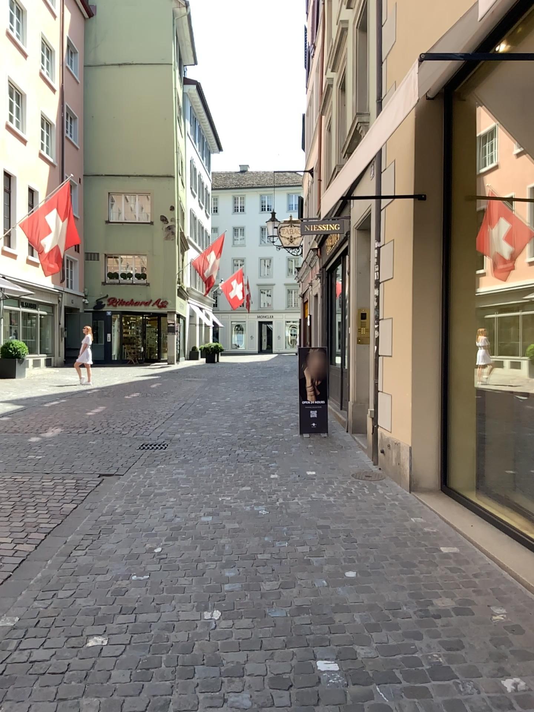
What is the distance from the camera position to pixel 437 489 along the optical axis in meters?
4.80

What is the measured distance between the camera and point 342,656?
2.53 meters

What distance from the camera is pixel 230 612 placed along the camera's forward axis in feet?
9.71

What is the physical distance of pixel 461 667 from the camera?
2439 mm

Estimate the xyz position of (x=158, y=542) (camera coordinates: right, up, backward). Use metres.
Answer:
(-0.73, -1.25, -3.95)

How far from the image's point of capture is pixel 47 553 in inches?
149

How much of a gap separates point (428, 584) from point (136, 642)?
157 centimetres

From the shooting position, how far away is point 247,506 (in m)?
4.68

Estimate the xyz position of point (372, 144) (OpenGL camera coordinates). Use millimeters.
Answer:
(574, 1149, -3264)

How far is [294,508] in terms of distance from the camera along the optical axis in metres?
4.60

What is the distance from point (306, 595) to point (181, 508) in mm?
1756

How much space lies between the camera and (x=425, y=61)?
8.57 ft

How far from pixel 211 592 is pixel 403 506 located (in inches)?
76.9

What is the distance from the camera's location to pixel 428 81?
103 inches

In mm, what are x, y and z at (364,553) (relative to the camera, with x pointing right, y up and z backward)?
(598, -1241, -3695)

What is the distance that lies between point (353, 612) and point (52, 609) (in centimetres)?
152
